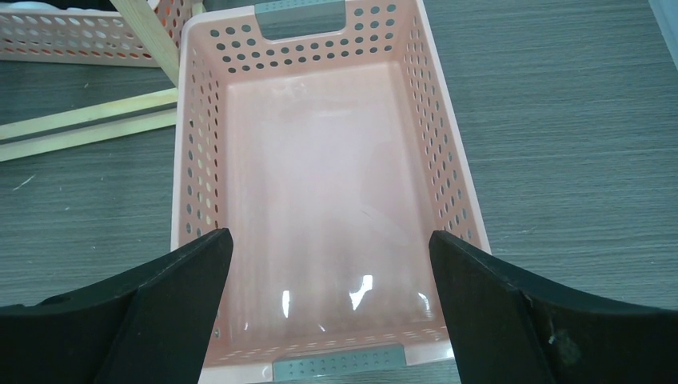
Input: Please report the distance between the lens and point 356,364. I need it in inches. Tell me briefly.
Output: From where the picture was taken, point 356,364 is about 8.1 inches away.
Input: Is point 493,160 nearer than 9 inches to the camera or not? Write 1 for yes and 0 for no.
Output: 0
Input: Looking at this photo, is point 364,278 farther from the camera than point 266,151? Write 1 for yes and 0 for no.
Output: 0
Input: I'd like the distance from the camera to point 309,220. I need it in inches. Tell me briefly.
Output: The camera is separated from point 309,220 by 12.6 inches.
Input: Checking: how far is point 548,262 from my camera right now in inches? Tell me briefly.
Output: Point 548,262 is at a depth of 11.7 inches.
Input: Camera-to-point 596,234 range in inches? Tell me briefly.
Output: From where the picture was taken, point 596,234 is about 11.9 inches away.
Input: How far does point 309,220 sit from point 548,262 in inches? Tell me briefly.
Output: The straight-line distance between point 548,262 and point 309,220 is 8.4 inches.
